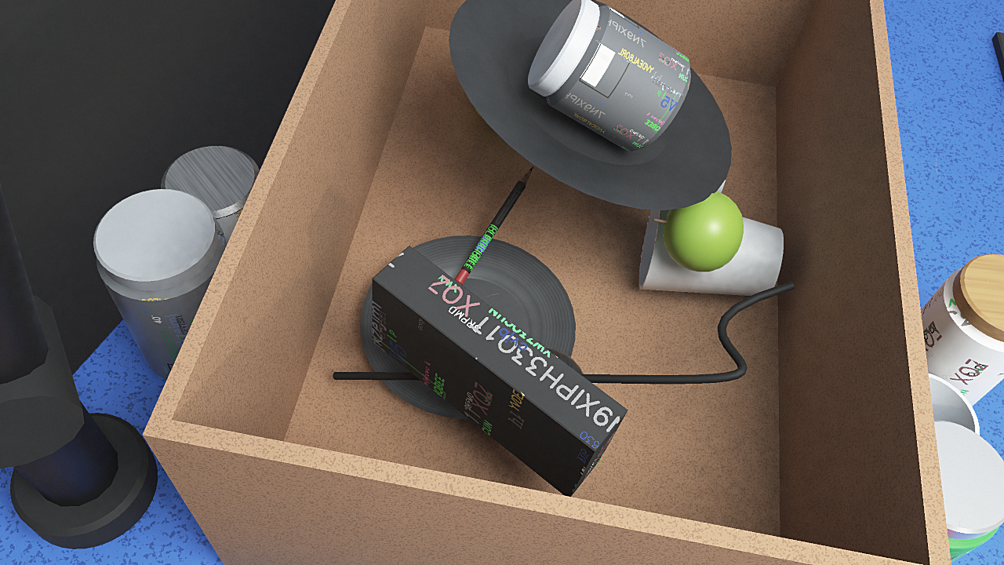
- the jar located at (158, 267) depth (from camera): 58 centimetres
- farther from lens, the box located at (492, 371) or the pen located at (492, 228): the pen
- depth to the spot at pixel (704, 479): 68 centimetres
